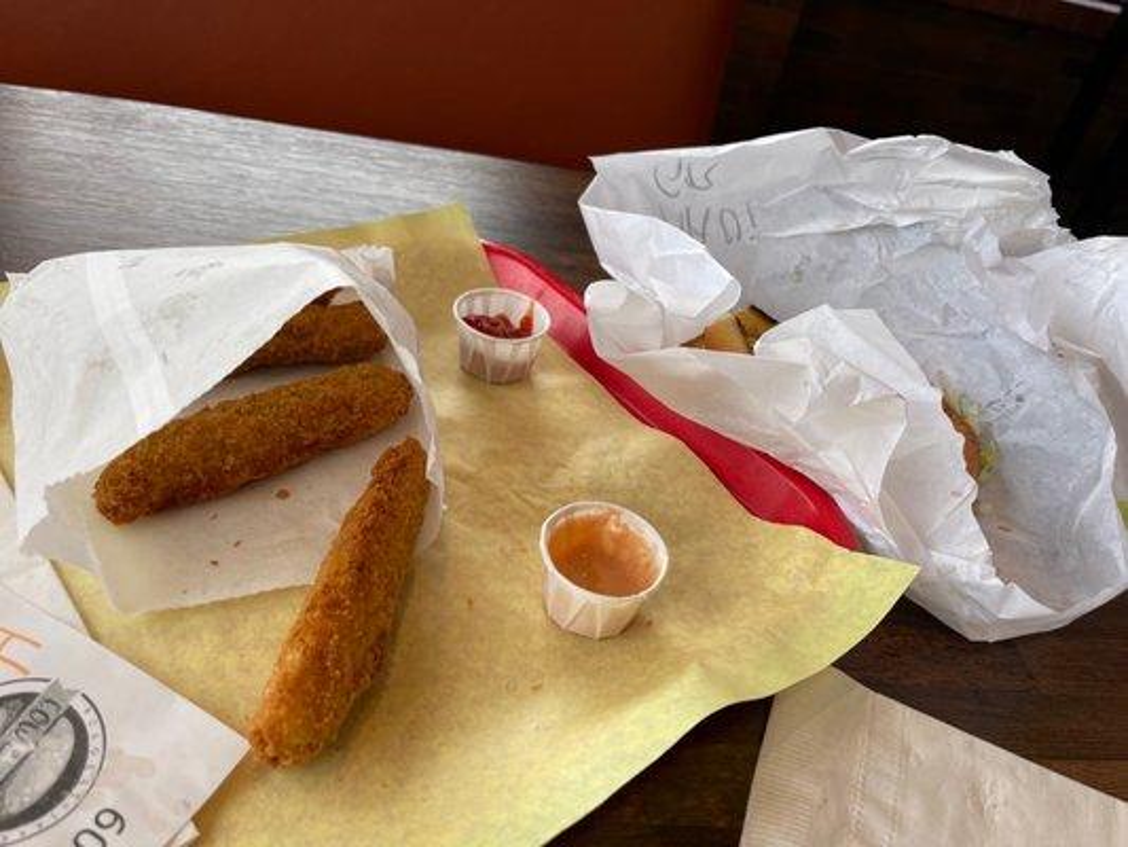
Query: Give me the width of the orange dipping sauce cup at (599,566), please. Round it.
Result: 0.05 metres
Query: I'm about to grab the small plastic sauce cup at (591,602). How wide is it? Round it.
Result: 0.05 metres
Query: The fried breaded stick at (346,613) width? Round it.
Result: 0.03 metres
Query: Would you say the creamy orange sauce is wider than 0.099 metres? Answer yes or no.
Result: No
